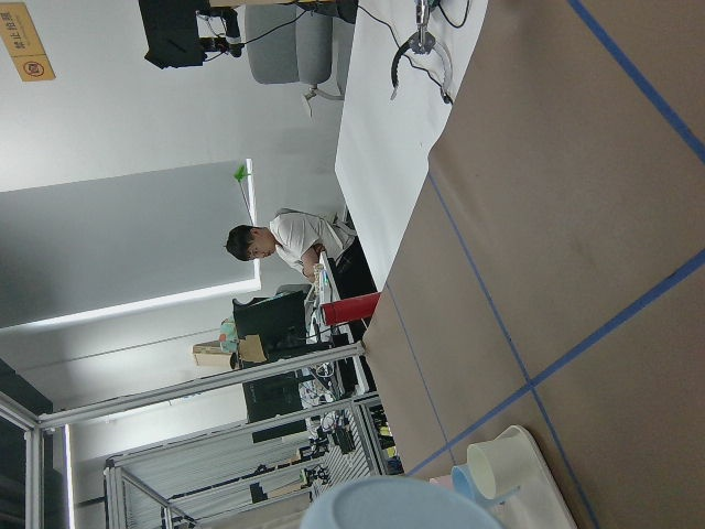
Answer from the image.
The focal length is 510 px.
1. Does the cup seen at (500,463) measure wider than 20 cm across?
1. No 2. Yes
1
